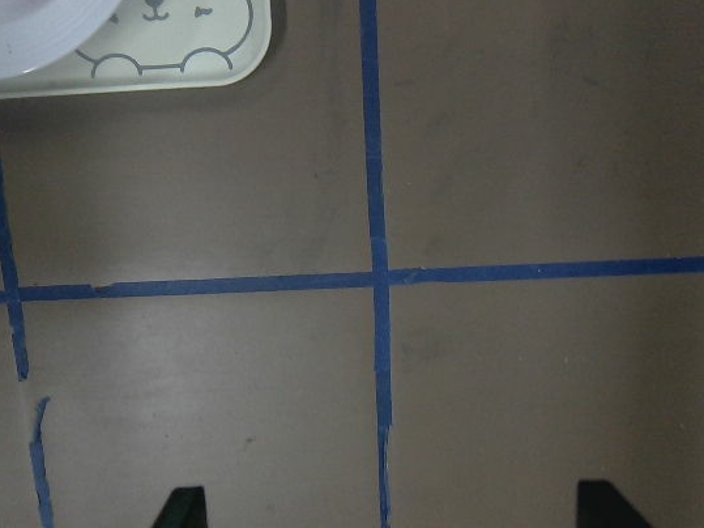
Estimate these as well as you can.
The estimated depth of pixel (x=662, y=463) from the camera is 16 inches.
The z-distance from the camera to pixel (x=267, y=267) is 15 inches.
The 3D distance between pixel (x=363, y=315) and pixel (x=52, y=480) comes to 10 inches.
